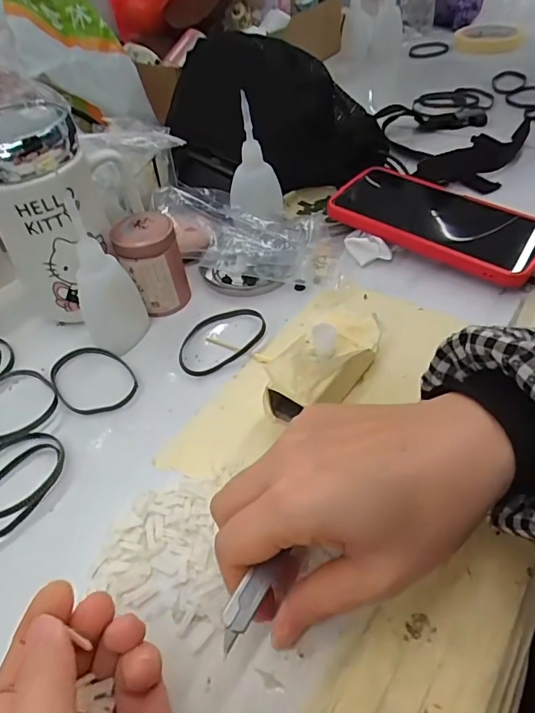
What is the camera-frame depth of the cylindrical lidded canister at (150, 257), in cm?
36.7
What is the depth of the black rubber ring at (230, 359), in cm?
35.0
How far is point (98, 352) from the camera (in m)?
0.33
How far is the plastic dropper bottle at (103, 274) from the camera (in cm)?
33.2
